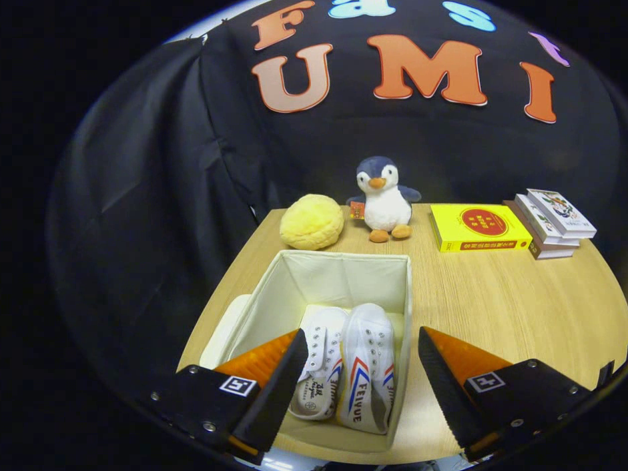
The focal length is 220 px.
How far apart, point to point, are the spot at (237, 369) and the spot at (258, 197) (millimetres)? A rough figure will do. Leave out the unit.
985
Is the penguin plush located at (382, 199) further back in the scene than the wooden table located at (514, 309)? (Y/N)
Y
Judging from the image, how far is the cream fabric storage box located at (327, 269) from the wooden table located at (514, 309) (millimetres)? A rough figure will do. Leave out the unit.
377
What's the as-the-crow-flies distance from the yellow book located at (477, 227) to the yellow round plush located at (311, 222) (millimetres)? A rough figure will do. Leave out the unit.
421
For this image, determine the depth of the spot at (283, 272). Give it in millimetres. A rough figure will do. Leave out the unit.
342
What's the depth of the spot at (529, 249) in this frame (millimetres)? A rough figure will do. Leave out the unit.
361
